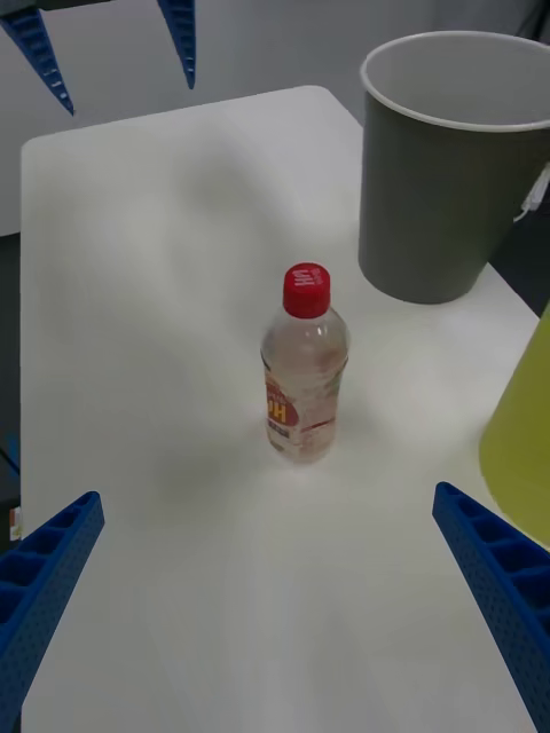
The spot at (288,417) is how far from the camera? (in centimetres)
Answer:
37.5
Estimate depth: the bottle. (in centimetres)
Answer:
31.8
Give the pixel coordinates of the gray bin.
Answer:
(446,172)
